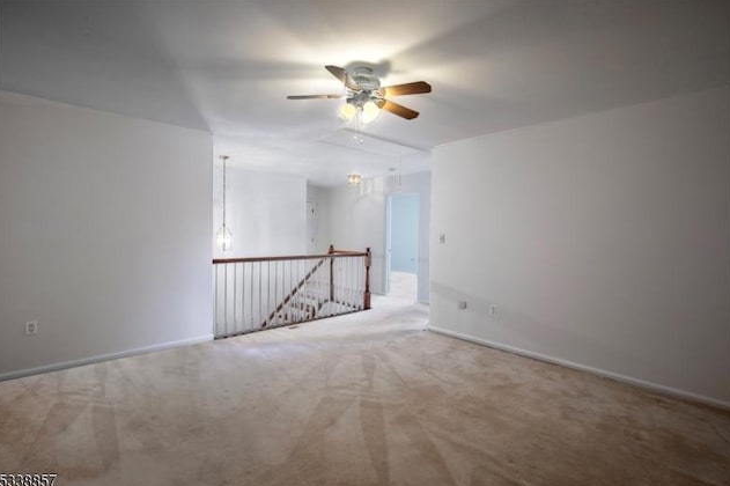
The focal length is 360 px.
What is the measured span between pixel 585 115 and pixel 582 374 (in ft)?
7.93

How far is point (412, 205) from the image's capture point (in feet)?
33.1

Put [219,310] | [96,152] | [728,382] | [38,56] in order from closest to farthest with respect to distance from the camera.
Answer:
[38,56] → [728,382] → [96,152] → [219,310]

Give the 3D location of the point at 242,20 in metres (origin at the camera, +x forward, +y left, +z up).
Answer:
(1.96, 0.67, 1.21)

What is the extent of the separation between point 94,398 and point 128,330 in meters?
1.04

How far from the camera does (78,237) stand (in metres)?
3.32

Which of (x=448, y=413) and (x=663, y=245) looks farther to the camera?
(x=663, y=245)

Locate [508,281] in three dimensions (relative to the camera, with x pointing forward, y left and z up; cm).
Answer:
(398, -158, -43)

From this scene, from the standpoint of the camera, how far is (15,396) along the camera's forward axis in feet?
8.76

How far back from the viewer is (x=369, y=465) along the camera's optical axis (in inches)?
77.7

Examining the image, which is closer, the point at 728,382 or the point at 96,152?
the point at 728,382

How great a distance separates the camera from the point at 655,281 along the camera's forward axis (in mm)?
3044

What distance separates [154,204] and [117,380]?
1.72 meters

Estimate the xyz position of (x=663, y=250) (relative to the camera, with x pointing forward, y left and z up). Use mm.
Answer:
(3000, -2483, -63)

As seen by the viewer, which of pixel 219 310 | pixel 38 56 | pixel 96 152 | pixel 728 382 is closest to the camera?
pixel 38 56

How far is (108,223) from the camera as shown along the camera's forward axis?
11.4 feet

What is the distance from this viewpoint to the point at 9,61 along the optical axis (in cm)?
138

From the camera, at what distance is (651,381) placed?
304 cm

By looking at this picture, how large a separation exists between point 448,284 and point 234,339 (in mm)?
2678

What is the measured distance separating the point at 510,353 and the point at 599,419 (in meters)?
1.38

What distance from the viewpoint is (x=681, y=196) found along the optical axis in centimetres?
291

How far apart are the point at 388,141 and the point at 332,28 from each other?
2636 millimetres

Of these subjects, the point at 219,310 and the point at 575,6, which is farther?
the point at 219,310
